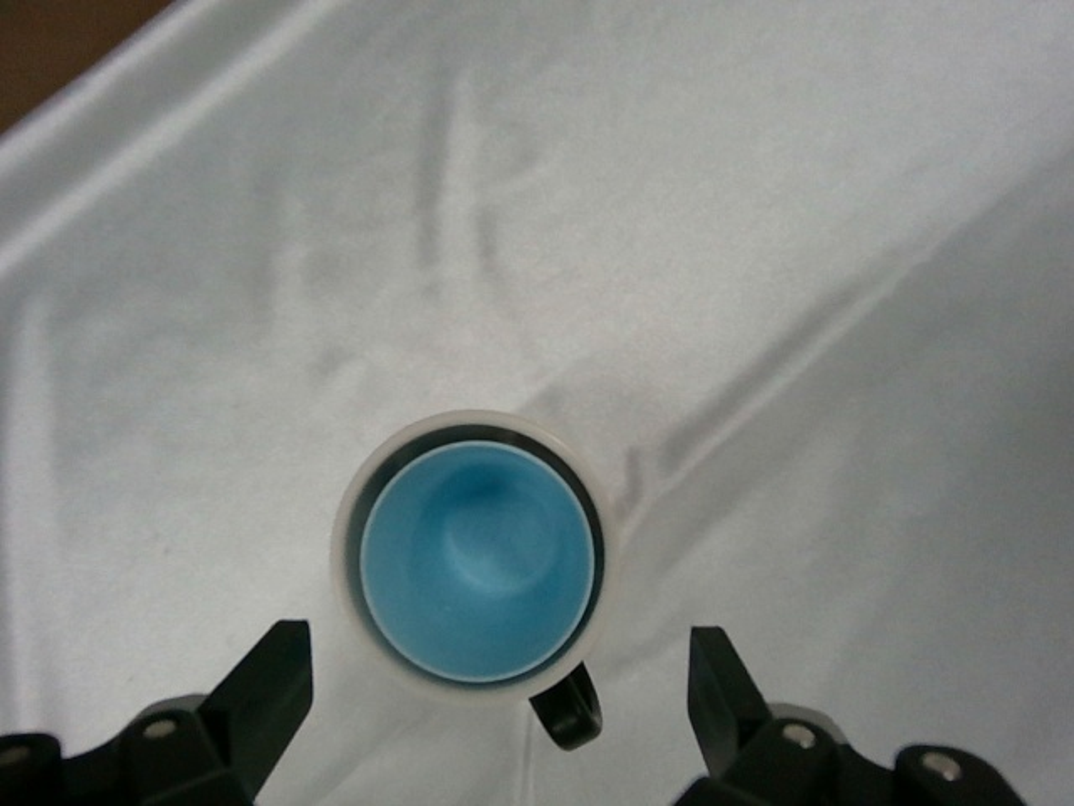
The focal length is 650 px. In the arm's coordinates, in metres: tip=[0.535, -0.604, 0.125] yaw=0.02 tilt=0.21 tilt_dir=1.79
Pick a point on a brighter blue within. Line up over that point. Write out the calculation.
Brighter blue within: at (479, 558)
Going straight down, the gripper lands at: (522, 608)
Gap right in the picture ≈ -0.018 m
Gap up in the picture ≈ 0.016 m
Picture right, in the arm's axes = (cos(yaw), sin(yaw)) = (cos(0.02), sin(0.02)) = (1.000, 0.020)
Picture up, in the arm's axes = (-sin(yaw), cos(yaw)) = (-0.020, 1.000)
Move = gap right × picture right + gap up × picture up = -0.018 × (1.000, 0.020) + 0.016 × (-0.020, 1.000) = (-0.018, 0.016) m
New position = tip + move = (0.535, -0.604) + (-0.018, 0.016) = (0.517, -0.588) m
Length of the move = √((-0.018)² + 0.016²) = 0.024 m
Already lined up (within 0.02 m)? 0.024 ≥ 0.02, so no
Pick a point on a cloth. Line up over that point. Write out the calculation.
Cloth: at (750, 244)
Going straight down, the gripper lands at: (522, 608)
Gap right in the picture ≈ 0.104 m
Gap up in the picture ≈ 0.152 m
Picture right, in the arm's axes = (cos(yaw), sin(yaw)) = (cos(0.02), sin(0.02)) = (1.000, 0.020)
Picture up, in the arm's axes = (-sin(yaw), cos(yaw)) = (-0.020, 1.000)
Move = gap right × picture right + gap up × picture up = 0.104 × (1.000, 0.020) + 0.152 × (-0.020, 1.000) = (0.101, 0.154) m
New position = tip + move = (0.535, -0.604) + (0.101, 0.154) = (0.636, -0.450) m
Length of the move = √(0.101² + 0.154²) = 0.184 m
Already lined up (within 0.02 m)? 0.184 ≥ 0.02, so no
